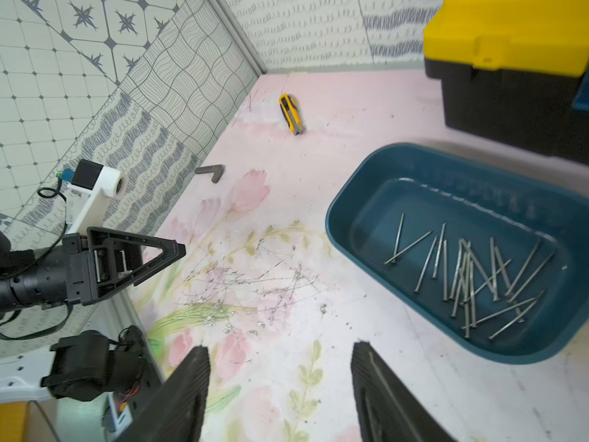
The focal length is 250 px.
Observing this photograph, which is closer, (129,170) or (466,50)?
(466,50)

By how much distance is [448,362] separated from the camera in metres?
0.28

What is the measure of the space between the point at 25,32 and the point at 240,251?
0.56m

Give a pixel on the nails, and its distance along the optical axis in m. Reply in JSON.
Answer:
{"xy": [472, 290], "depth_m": 0.292}

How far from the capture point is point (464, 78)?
0.29 metres

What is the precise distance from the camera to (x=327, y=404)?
317mm

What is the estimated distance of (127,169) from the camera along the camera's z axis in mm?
619

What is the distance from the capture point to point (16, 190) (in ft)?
1.59

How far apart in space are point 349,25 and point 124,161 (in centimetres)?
61.2

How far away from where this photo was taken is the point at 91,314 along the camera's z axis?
0.66 metres

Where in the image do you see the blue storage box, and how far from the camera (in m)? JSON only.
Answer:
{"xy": [345, 199], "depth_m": 0.366}

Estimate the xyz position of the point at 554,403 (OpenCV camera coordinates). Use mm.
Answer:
(229, 150, 240)

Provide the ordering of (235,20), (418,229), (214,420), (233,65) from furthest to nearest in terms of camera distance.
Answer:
(233,65) > (235,20) > (214,420) > (418,229)

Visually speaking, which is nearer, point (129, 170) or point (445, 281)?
point (445, 281)

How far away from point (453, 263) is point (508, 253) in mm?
53

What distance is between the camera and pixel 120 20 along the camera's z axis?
1.704 ft

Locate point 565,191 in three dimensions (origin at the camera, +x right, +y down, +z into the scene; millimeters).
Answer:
(244, -25, 241)

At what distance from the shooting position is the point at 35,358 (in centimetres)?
36.4

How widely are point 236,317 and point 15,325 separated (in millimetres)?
592
